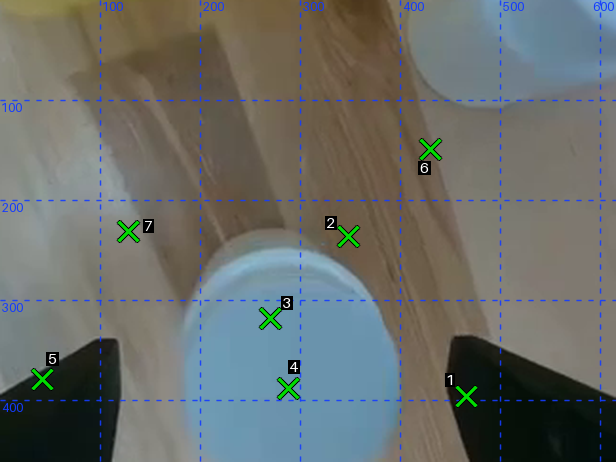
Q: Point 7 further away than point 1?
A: yes
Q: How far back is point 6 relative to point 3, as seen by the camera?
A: 7.1 centimetres
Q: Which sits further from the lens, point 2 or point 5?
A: point 2
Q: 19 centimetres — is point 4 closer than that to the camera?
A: yes
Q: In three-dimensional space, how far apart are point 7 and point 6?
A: 8.3 centimetres
